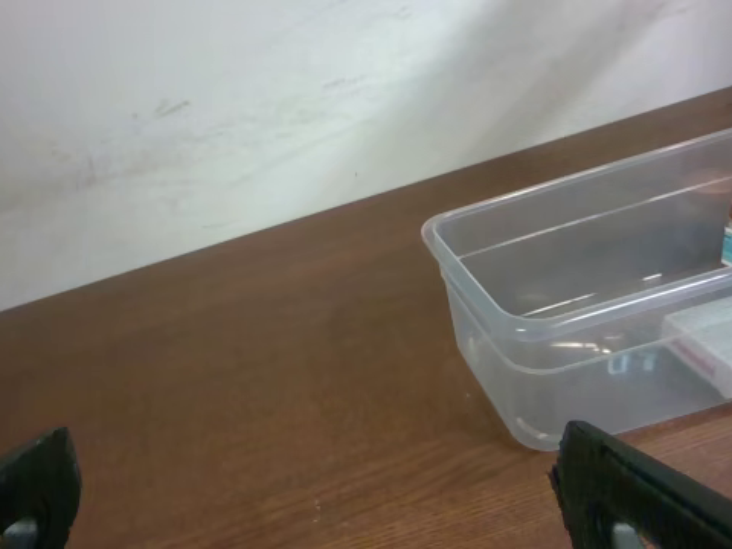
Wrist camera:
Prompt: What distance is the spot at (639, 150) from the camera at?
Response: About 58.8 centimetres from the camera.

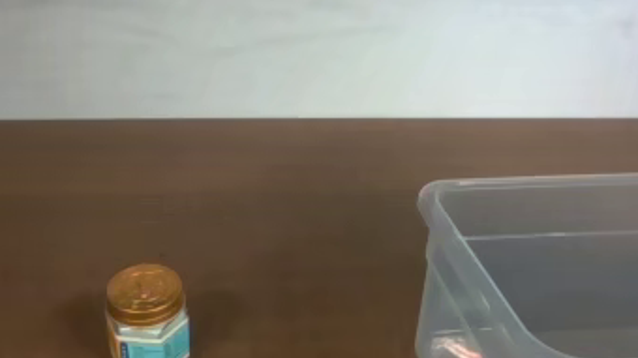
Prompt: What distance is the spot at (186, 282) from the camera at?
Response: About 38.7 centimetres from the camera.

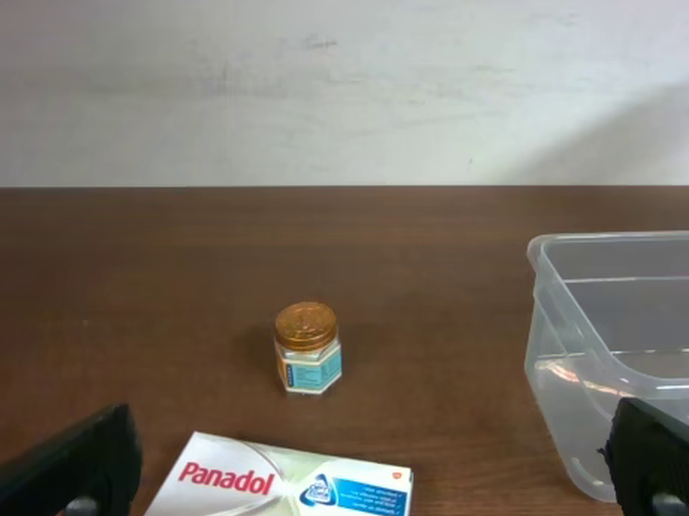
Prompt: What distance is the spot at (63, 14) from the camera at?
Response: About 54.6 centimetres from the camera.

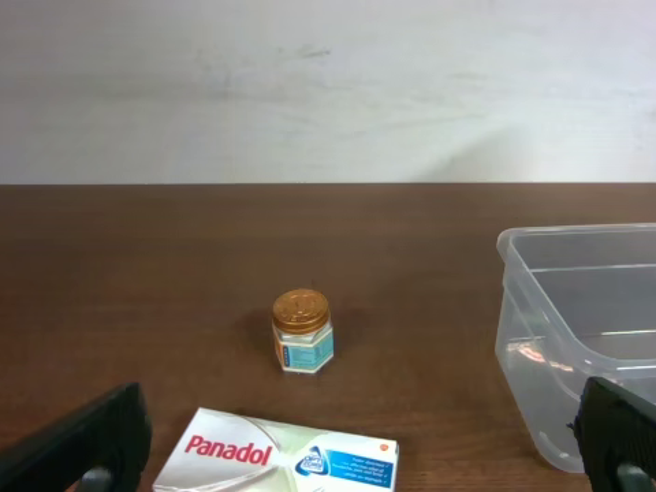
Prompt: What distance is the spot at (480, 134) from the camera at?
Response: About 58.6 centimetres from the camera.

